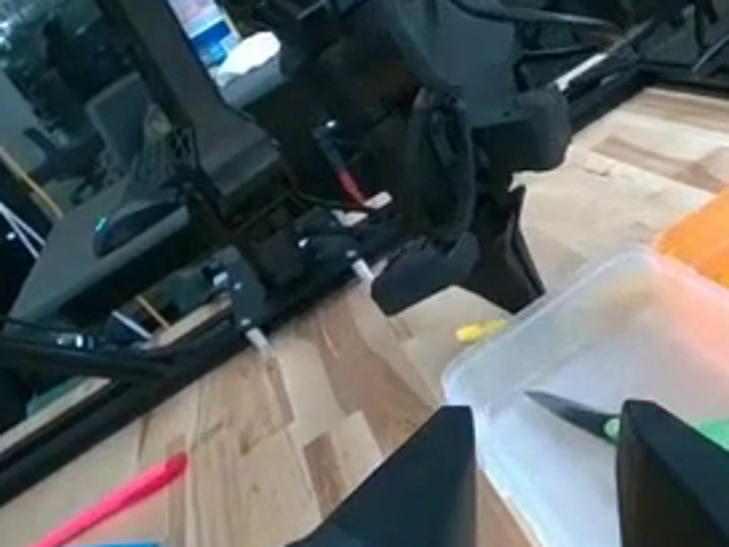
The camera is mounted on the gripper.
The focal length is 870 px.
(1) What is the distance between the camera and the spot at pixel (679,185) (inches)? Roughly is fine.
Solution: From the lens, the spot at pixel (679,185) is about 23 inches away.
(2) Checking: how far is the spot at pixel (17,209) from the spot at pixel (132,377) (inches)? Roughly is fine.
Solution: The spot at pixel (17,209) and the spot at pixel (132,377) are 125 inches apart.
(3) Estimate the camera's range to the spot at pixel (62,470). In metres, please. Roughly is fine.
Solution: Looking through the camera, the spot at pixel (62,470) is about 0.75 metres away.
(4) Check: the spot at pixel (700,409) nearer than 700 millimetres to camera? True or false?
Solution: true
